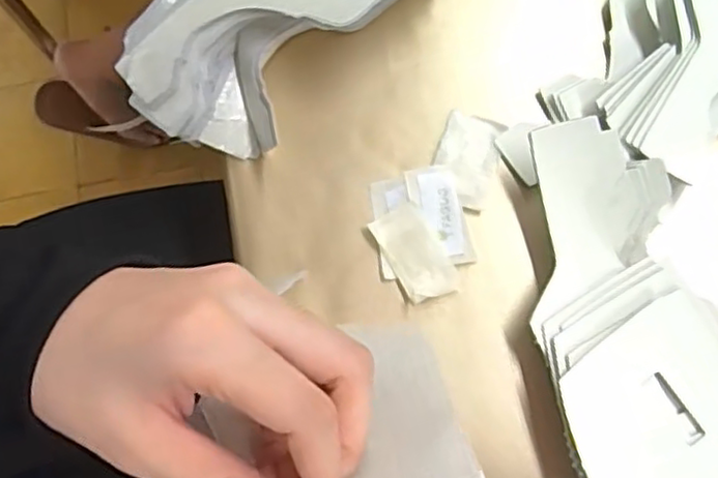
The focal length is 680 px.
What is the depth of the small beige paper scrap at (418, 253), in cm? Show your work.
Edges: (389, 211), (441, 298)
Real size ~ 5.4 cm
Size in the image = sqrt((441 - 389)**2 + (298 - 211)**2) = 101 px
Distance = focal length * real size / size in the image = 680 * 5.4 / 101 = 36.4 cm
